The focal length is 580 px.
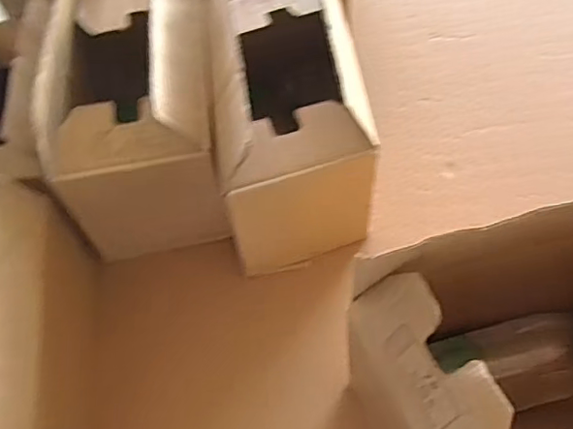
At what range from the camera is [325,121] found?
47.2cm

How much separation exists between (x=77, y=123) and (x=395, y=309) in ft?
0.97

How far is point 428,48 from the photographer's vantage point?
0.71 m

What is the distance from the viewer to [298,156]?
470mm

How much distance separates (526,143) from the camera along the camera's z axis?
637mm

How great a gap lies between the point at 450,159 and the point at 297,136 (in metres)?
0.24

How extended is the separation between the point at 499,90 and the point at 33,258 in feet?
1.75

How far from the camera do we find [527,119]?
64.9 centimetres

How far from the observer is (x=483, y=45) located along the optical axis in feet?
2.33

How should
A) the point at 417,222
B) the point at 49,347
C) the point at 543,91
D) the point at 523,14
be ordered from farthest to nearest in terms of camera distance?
the point at 523,14 > the point at 543,91 > the point at 417,222 > the point at 49,347

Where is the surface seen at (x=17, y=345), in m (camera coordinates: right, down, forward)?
(-0.180, 0.085, 0.411)

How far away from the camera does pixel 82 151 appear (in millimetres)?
476

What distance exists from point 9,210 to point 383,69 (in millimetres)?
457

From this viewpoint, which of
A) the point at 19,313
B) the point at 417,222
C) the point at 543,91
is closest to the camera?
the point at 19,313

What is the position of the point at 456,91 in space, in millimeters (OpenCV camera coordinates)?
(207, -151, 681)

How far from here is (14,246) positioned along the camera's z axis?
0.43 m

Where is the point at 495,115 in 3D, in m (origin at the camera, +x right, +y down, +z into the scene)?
(0.245, -0.117, 0.658)

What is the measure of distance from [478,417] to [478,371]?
0.079 ft

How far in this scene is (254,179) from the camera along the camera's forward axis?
0.46 m

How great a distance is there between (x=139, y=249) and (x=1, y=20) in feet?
0.92

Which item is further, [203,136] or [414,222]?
[414,222]

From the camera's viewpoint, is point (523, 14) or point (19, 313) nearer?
point (19, 313)

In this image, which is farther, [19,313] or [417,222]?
[417,222]
